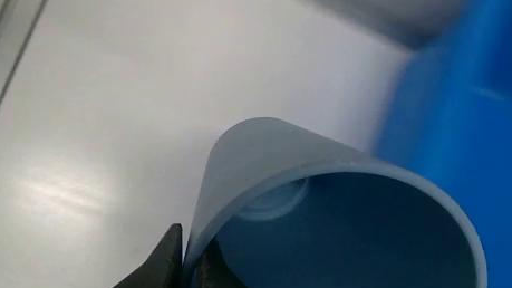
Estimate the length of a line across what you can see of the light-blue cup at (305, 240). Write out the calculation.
Real span ≈ 7.5 cm
Opposite edges: (187, 245), (476, 234)
Span in the image = sqrt((476 - 187)^2 + (245 - 234)^2) = 289 px
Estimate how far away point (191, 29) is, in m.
0.414
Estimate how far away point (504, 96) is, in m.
0.458
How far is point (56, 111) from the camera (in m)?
0.388
